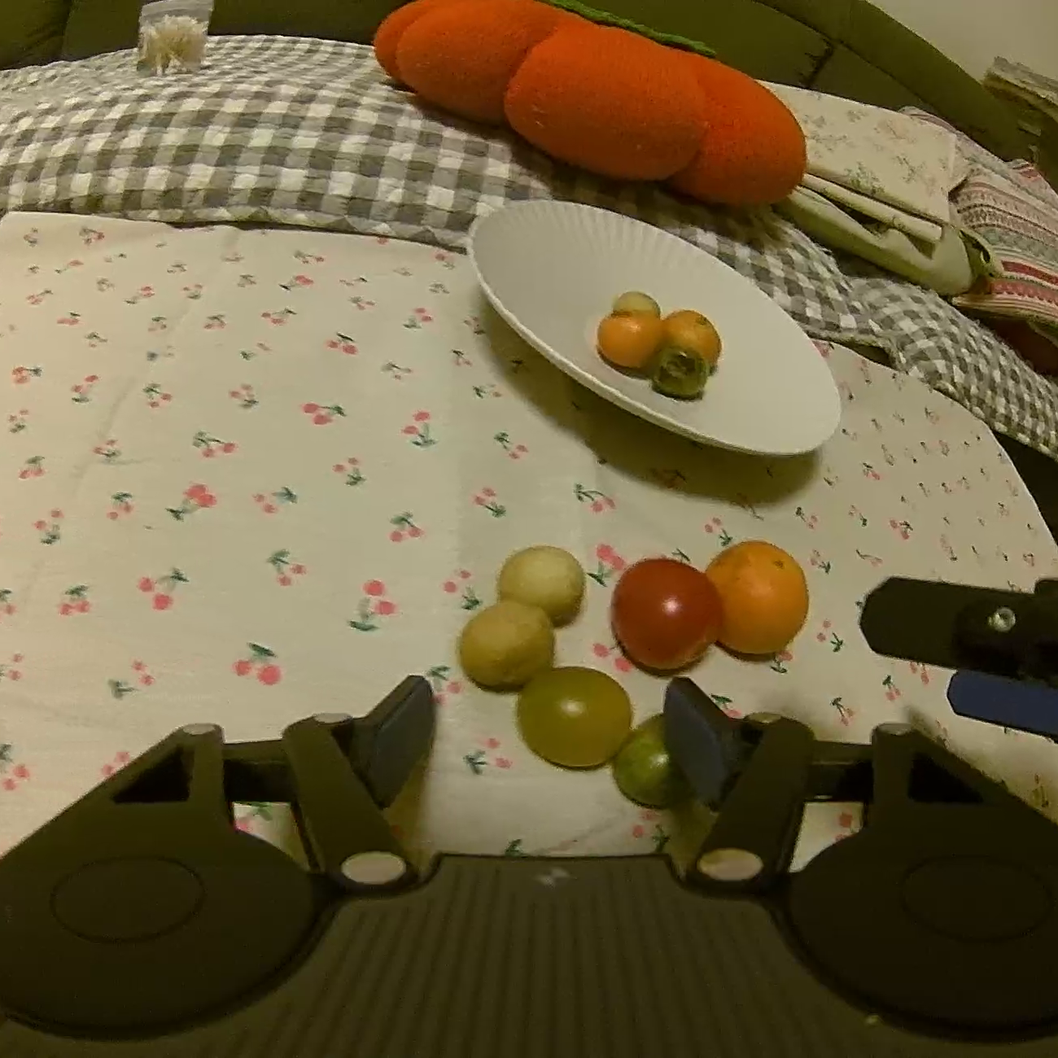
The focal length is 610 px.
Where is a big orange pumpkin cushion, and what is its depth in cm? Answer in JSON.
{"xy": [601, 98], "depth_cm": 28.3}
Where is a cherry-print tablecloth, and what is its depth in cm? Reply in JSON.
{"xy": [193, 487], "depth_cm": 18.4}
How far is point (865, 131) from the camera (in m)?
0.505
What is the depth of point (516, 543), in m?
0.210
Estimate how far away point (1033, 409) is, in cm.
49.1
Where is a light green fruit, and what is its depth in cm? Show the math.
Position in the image: (574, 717)
Opposite edges: (516, 718), (632, 718)
Apparent span = 632 - 516 = 116 px
True span: about 3.2 cm
Distance from the camera = focal length * true span / apparent span = 610 * 3.2 / 116 = 16.8 cm
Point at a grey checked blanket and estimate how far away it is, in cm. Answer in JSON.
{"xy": [193, 146], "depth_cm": 26.0}
